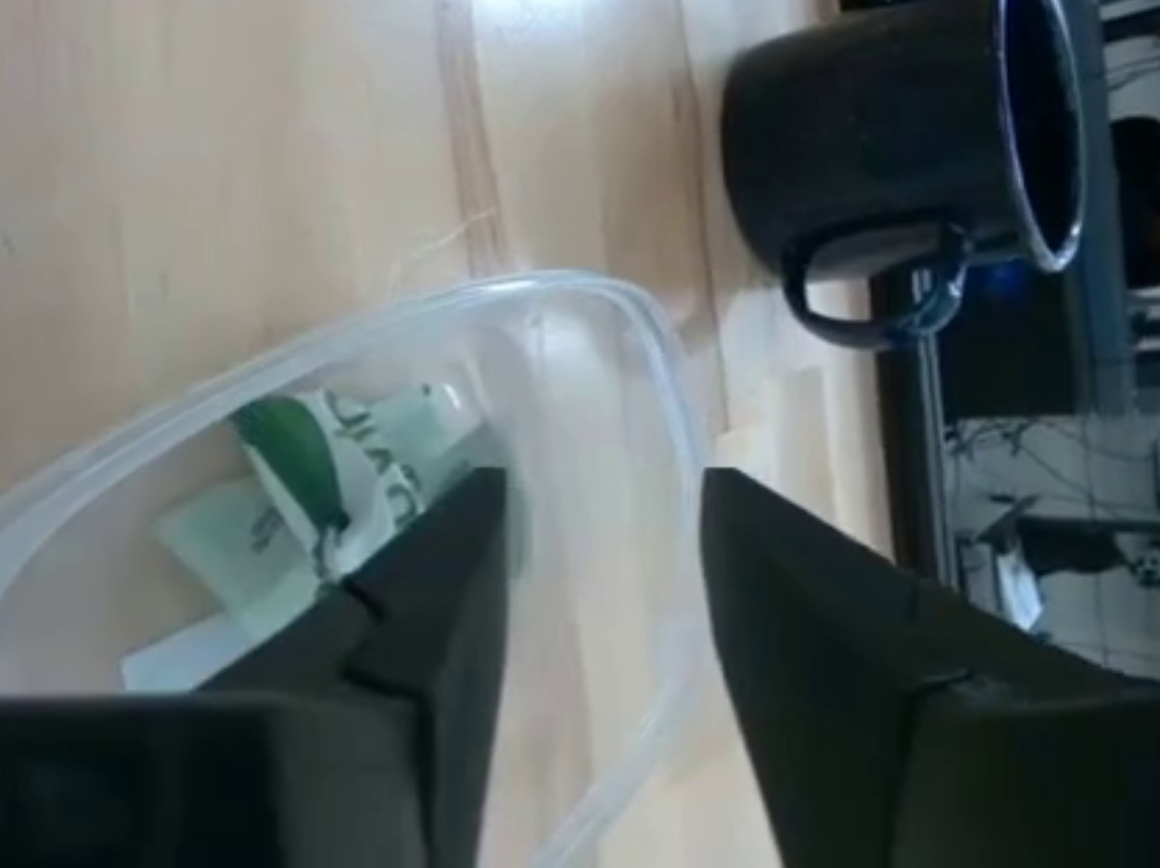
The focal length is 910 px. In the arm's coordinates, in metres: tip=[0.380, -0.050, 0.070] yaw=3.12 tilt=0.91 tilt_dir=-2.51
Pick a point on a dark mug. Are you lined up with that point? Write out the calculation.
Dark mug: at (899, 126)
Where the gripper would land, going straight down: (273, 511)
Gap right in the picture ≈ 0.166 m
Gap up in the picture ≈ 0.110 m
Picture right, in the arm's axes = (cos(yaw), sin(yaw)) = (cos(3.12), sin(3.12)) = (-1.000, 0.022)
Picture up, in the arm's axes = (-sin(yaw), cos(yaw)) = (-0.022, -1.000)
Move = gap right × picture right + gap up × picture up = 0.166 × (-1.000, 0.022) + 0.110 × (-0.022, -1.000) = (-0.168, -0.106) m
New position = tip + move = (0.380, -0.050) + (-0.168, -0.106) = (0.212, -0.156) m
Length of the move = √((-0.168)² + (-0.106)²) = 0.199 m
Lined up (within 0.02 m)? 0.199 ≥ 0.02, so no
